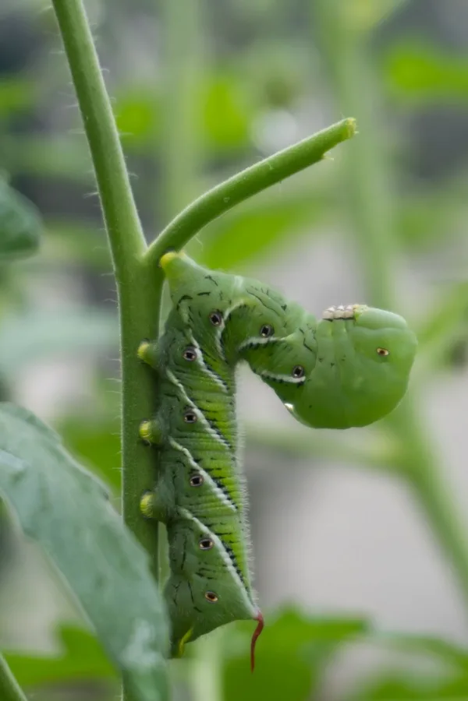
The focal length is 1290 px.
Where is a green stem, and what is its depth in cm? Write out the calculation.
Location: (246, 187)
Edge pixels: (147, 254), (354, 121)
Size in pixels = sqrt((354 - 147)^2 + (254 - 121)^2) = 246 px
Real size ≈ 2.9 cm
Distance from the camera = focal length * real size / size in pixels = 1290 * 2.9 / 246 = 15.2 cm
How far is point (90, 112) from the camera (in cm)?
15.4
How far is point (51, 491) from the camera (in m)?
0.138
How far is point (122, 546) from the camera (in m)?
0.136
